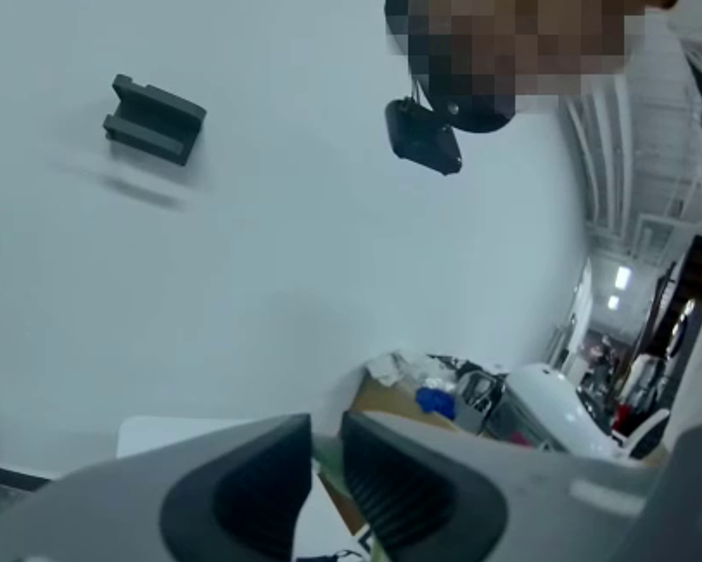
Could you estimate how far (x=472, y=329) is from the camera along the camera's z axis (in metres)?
1.293

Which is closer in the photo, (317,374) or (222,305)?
(222,305)

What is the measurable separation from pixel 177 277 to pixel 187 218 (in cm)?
13.0

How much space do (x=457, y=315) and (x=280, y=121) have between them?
40.87 inches

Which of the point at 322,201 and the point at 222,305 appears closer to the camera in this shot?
the point at 222,305

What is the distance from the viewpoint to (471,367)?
98.8 cm

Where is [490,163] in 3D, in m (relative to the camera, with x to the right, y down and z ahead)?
(0.615, -0.512, 1.032)

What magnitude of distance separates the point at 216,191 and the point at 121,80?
279 mm

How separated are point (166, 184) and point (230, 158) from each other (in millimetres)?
145

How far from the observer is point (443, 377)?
88.8 centimetres

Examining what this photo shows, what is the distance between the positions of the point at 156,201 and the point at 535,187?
1.849 m

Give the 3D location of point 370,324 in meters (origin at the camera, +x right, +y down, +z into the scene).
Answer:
(0.067, 0.142, 0.849)

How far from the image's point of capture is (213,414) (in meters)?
0.612

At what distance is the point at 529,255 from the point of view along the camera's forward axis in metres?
1.537

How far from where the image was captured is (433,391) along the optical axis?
0.767 metres

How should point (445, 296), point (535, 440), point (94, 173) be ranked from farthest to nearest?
point (445, 296) → point (535, 440) → point (94, 173)

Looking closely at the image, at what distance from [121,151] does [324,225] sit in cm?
48.7

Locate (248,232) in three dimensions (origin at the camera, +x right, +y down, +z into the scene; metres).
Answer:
(-0.231, -0.112, 0.553)

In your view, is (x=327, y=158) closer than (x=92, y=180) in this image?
No

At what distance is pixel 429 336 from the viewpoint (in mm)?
1069

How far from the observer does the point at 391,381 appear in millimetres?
815

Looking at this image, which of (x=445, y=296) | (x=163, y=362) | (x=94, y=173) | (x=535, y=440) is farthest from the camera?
(x=445, y=296)

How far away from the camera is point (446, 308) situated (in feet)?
3.557
